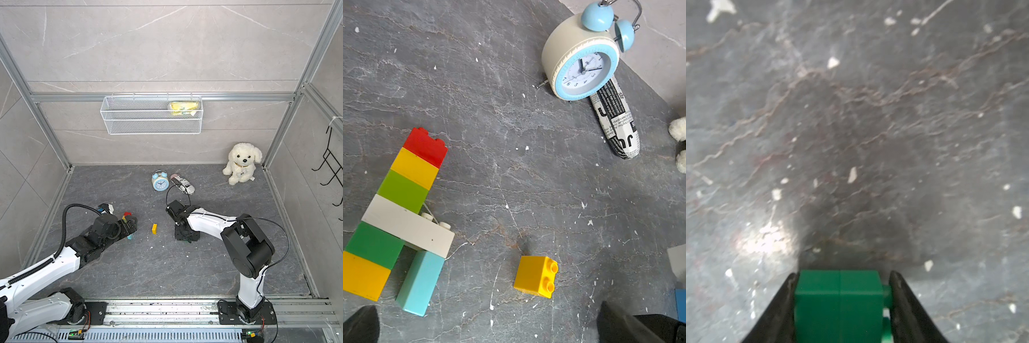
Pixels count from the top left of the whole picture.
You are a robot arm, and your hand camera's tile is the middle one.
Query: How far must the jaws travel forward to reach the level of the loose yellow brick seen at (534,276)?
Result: 9cm
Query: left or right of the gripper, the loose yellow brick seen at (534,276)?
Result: right
